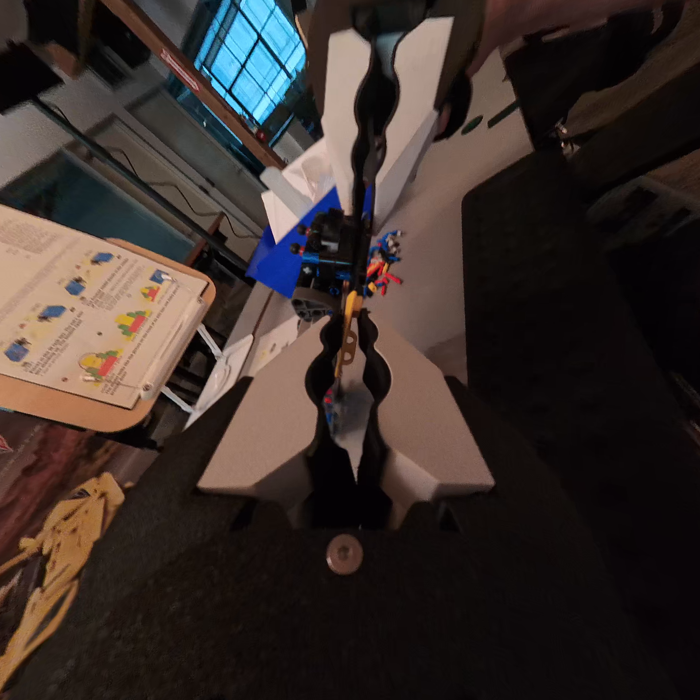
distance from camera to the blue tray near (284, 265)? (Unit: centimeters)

56.4 cm.

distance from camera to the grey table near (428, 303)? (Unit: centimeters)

32.3 cm.

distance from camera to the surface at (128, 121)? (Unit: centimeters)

412.7 cm.

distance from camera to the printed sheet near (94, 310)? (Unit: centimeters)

50.5 cm.

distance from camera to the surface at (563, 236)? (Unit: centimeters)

22.6 cm.

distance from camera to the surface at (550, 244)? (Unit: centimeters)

23.0 cm.

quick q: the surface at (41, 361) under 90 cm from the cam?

Yes.

